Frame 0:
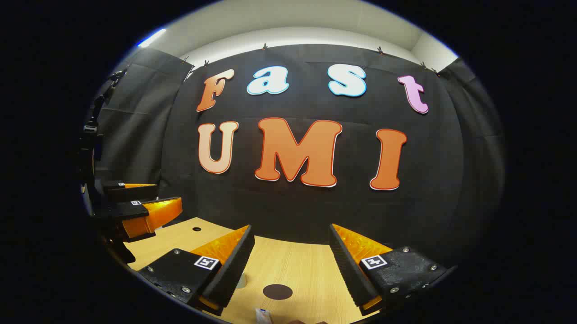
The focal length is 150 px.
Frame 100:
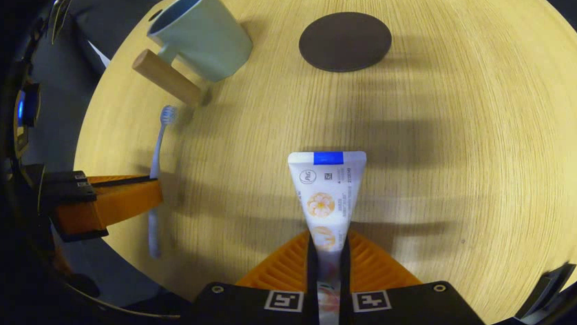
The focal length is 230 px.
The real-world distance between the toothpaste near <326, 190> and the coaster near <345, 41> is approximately 15 cm.
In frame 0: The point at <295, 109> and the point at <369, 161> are 44 cm apart.
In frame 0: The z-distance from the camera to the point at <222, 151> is 74 cm.
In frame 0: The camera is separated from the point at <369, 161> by 57 cm.
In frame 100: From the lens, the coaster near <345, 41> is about 16 cm away.
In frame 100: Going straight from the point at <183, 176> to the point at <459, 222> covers 23 cm.
